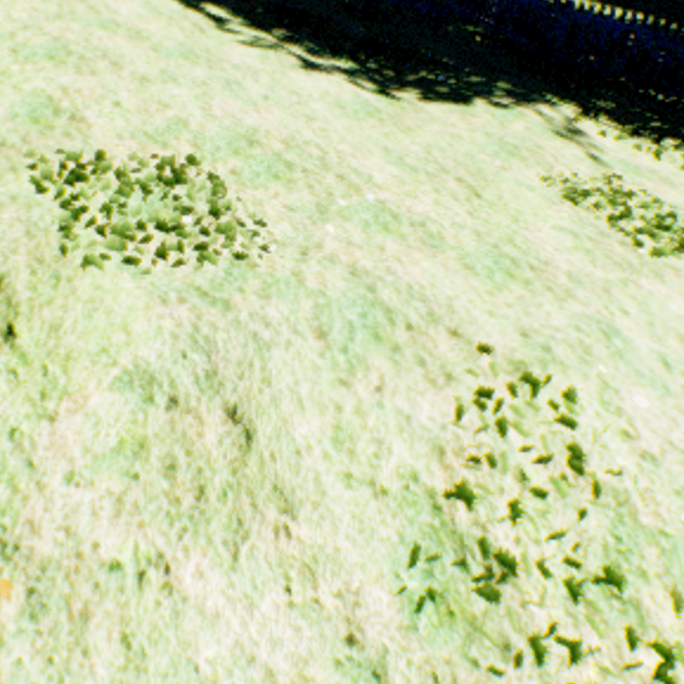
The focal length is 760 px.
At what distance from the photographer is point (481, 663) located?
3.50 metres

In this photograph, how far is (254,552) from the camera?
347 centimetres

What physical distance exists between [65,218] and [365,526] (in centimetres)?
230

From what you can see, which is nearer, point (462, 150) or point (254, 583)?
point (254, 583)

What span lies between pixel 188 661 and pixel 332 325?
1.79m

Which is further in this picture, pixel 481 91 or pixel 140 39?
pixel 481 91

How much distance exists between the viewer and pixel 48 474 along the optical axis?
11.2 feet

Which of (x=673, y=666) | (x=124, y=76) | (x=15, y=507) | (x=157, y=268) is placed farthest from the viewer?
(x=124, y=76)

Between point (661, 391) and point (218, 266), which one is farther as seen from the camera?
point (661, 391)

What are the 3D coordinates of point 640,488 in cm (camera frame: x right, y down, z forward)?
(149, 69, 422)

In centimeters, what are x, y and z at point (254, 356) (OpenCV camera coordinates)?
(-46, 5, 394)

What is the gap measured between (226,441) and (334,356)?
0.81 m

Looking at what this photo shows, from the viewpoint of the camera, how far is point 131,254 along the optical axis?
13.6 ft

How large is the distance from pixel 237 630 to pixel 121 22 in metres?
6.43

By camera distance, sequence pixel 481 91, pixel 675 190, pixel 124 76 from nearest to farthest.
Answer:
1. pixel 124 76
2. pixel 675 190
3. pixel 481 91

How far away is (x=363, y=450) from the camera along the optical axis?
387cm

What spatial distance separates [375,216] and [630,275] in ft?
6.50

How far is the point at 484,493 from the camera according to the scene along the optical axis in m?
3.90

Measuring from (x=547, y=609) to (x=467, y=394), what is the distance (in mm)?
1052

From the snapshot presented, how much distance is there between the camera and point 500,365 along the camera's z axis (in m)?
4.46

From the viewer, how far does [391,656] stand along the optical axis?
342cm

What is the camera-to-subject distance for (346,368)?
4115mm

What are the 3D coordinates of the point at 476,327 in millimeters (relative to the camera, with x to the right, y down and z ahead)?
(785, -123, 4673)
